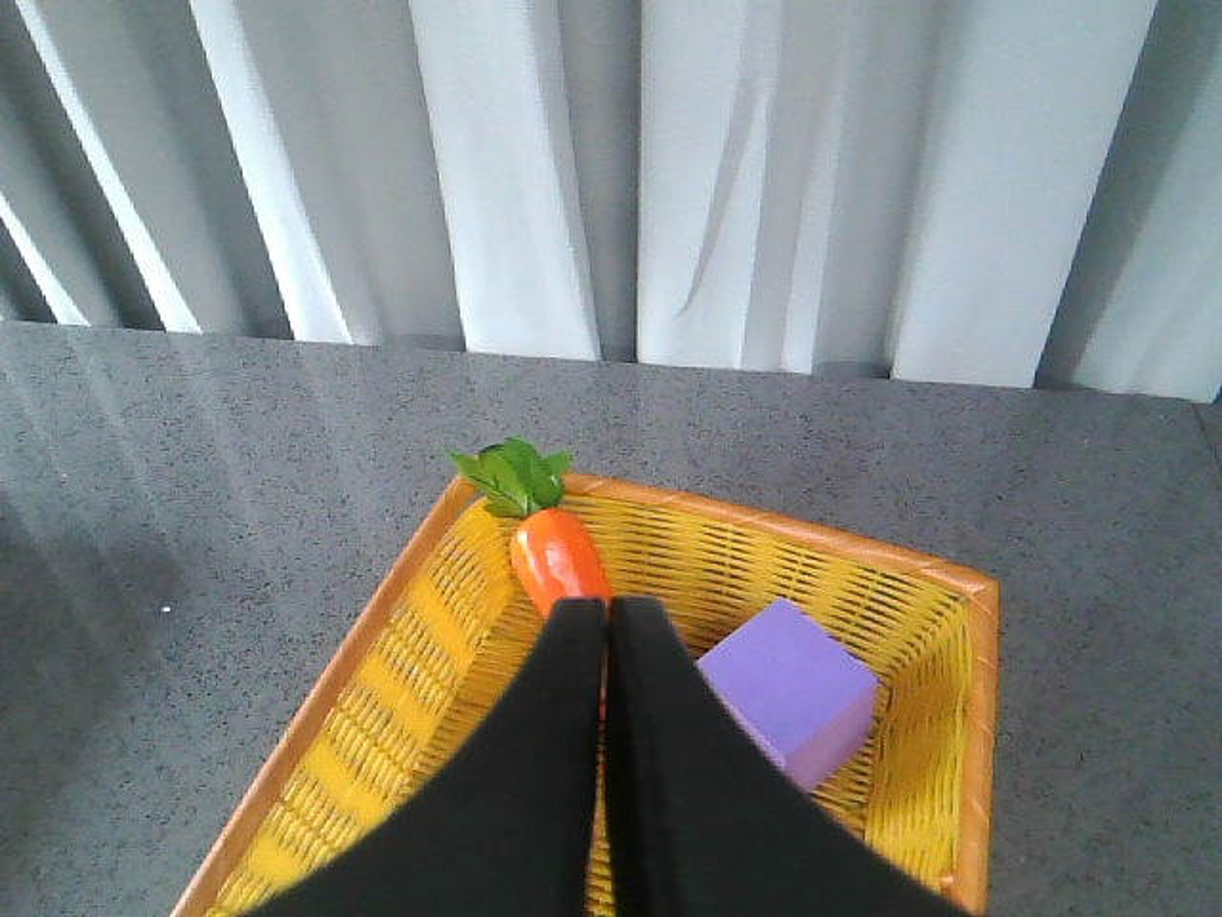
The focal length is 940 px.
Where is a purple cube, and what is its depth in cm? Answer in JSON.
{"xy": [791, 686], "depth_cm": 42.2}
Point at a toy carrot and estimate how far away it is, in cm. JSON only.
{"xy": [554, 553], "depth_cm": 47.9}
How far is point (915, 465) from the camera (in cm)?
61.2
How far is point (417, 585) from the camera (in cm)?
47.6
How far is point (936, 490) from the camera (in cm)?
59.7
